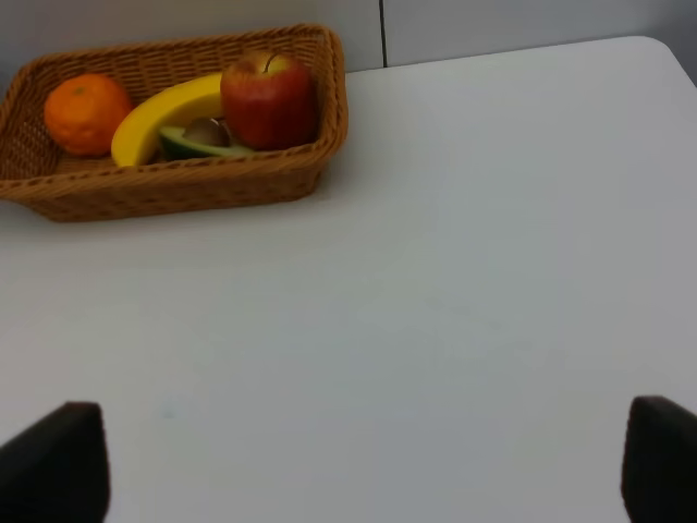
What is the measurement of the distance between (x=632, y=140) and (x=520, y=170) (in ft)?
0.326

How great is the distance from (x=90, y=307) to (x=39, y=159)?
0.169 metres

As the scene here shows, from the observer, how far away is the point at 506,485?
373 mm

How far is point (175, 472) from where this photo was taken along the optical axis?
0.398 metres

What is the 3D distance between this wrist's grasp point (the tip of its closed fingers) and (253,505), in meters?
0.288

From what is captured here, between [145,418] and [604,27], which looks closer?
[145,418]

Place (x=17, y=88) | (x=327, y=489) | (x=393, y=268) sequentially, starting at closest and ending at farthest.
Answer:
(x=327, y=489) → (x=393, y=268) → (x=17, y=88)

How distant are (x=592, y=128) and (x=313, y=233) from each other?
26.0cm

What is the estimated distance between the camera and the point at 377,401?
0.415 meters

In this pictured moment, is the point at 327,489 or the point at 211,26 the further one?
the point at 211,26

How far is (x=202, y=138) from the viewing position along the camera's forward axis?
519mm

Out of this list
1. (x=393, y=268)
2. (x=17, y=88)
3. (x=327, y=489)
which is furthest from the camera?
(x=17, y=88)

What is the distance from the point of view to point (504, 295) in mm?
460

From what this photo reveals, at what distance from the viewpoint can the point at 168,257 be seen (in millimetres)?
518

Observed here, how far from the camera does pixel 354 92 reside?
2.106 feet

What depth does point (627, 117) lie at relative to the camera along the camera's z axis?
57.3cm

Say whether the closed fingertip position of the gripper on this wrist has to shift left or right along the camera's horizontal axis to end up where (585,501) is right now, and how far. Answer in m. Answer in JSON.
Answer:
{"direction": "right", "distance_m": 0.125}

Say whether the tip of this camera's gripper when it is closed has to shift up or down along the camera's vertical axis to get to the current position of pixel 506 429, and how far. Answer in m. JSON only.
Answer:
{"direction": "down", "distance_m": 0.067}

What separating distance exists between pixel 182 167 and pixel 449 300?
216mm

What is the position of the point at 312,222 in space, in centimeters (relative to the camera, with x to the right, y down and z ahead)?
(-2.8, -3.5, 52.8)

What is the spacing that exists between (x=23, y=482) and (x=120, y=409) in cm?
36.6

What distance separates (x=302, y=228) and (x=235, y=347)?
0.389 ft

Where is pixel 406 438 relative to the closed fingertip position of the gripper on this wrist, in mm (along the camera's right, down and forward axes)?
(31, 73, 277)

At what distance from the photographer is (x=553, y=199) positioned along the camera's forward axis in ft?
1.695

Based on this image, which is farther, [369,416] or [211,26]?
[211,26]

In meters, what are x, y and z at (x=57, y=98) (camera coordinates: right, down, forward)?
(-0.245, -0.141, 0.560)

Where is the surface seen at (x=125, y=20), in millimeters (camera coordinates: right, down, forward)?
(-202, -225, 606)
